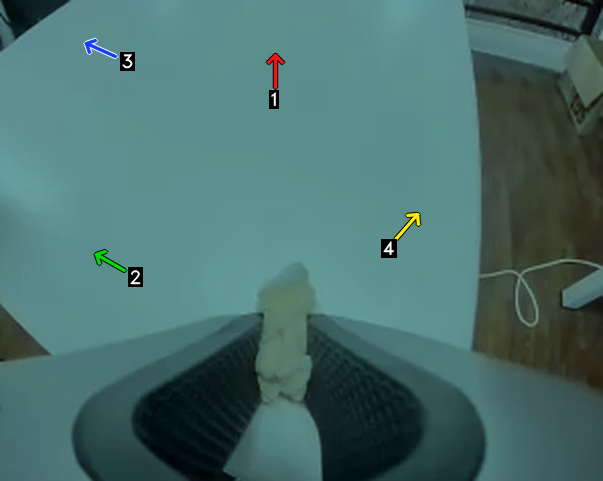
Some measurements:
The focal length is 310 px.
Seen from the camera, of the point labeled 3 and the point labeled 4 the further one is the point labeled 3.
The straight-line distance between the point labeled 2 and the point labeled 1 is 18.1 centimetres.
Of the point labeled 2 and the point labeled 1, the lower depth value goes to the point labeled 2.
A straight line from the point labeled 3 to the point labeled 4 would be 37.0 centimetres long.
